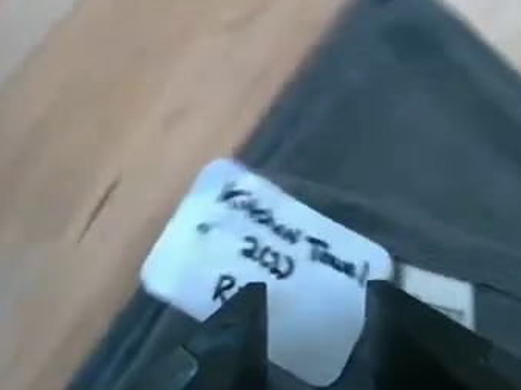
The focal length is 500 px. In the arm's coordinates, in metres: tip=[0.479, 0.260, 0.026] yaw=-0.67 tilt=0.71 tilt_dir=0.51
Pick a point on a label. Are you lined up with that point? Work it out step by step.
Label: at (302, 310)
Spot straight below the gripper: (276, 323)
Gap right in the image ≈ 0.008 m
Gap up in the image ≈ 0.003 m
Image right, in the arm's axes = (cos(yaw), sin(yaw)) = (cos(-0.67), sin(-0.67)) = (0.784, -0.621)
Image up, in the arm's axes = (-sin(yaw), cos(yaw)) = (0.621, 0.784)
Move = gap right × image right + gap up × image up = 0.008 × (0.784, -0.621) + 0.003 × (0.621, 0.784) = (0.008, -0.003) m
Target = tip + move = (0.479, 0.260) + (0.008, -0.003) = (0.487, 0.257) m
Distance to move = √(0.008² + (-0.003)²) = 0.009 m
Lined up (within 0.02 m)? 0.009 < 0.02, so yes
